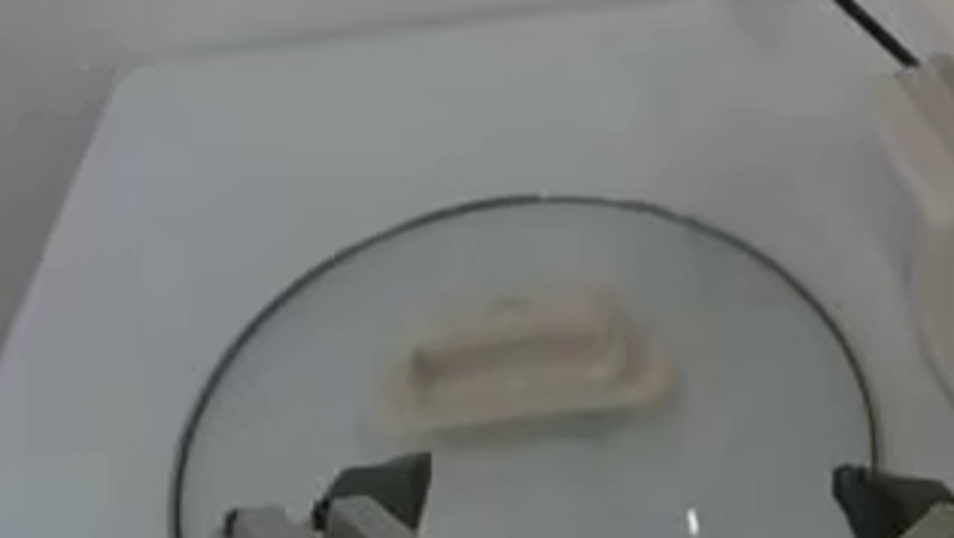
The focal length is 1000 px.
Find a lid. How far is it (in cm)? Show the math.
Location: (572, 344)
Endpoints: (192, 412), (856, 371)
Size in pixels = sqrt((856 - 192)**2 + (412 - 371)**2) = 665 px
True size ~ 28.2 cm
Depth = focal length * true size / size in pixels = 1000 * 28.2 / 665 = 42.4 cm
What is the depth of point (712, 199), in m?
0.512
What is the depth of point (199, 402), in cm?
42.3
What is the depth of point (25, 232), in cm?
68.6
